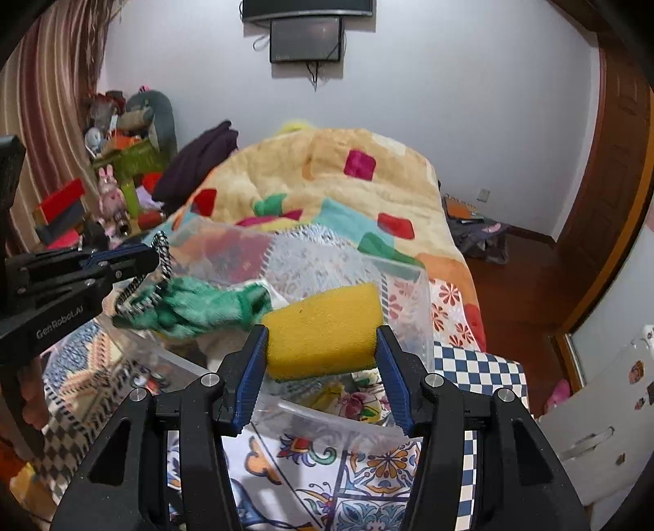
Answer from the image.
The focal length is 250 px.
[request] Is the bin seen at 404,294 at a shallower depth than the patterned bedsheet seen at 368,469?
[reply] no
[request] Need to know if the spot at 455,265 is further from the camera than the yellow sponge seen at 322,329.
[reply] yes
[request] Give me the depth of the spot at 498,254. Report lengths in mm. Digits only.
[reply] 1230
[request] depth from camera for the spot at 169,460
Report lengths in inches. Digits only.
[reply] 5.0
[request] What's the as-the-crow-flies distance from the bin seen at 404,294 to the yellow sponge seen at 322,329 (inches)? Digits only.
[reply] 6.0
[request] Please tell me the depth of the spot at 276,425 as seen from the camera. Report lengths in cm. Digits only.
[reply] 15.0
